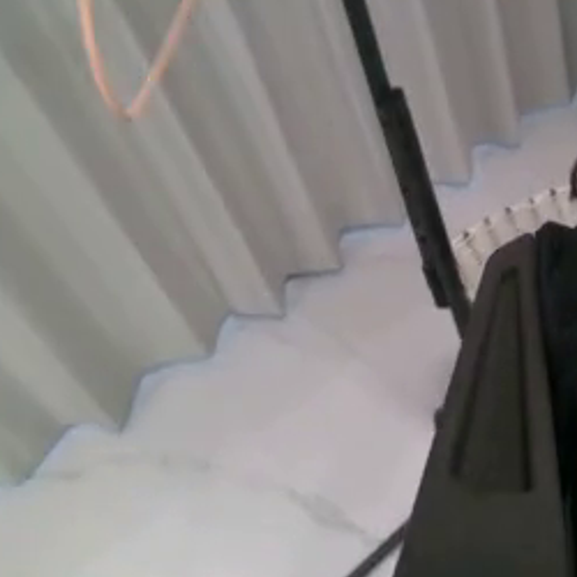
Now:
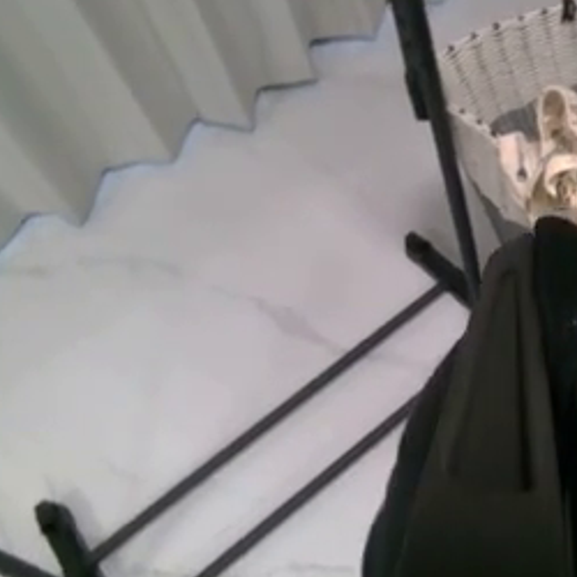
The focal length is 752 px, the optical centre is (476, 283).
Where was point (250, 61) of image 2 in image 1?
[278, 253]
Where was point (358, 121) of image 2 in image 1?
[384, 301]
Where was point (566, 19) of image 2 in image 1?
[575, 197]
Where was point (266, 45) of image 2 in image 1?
[292, 237]
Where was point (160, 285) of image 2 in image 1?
[194, 484]
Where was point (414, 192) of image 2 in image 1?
[442, 369]
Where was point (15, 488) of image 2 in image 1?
out of view
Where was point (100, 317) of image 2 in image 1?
[134, 522]
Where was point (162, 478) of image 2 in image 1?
out of view
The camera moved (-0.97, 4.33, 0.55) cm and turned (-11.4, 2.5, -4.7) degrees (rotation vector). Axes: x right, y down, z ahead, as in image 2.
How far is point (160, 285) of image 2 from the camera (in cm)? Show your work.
In image 1: (194, 484)
Lens distortion: small
Without the rotation = (194, 484) rotated by (11.4, -2.5, 4.7) degrees = (156, 308)
Parallax in y = 308 - 285 = 23 px
Pixels from centre = 308 - 283 = 25 px
Depth = (focal length × move down - pixels from centre × move ahead) / parallax = (752 × 4.33 - 25 × 0.55) / 23 = (3256.16 - 13.75) / 23 = 3242.41 / 23 = 141.0 cm
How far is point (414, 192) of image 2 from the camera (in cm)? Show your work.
In image 1: (442, 369)
Lens distortion: small
Without the rotation = (442, 369) rotated by (11.4, -2.5, 4.7) degrees = (408, 215)
Parallax in y = 215 - 192 = 23 px
Pixels from centre = 215 - 283 = -68 px
Depth = (focal length × move down - pixels from centre × move ahead) / parallax = (752 × 4.33 - (-68) × 0.55) / 23 = (3256.16 - (-37.4)) / 23 = 3293.56 / 23 = 143.2 cm
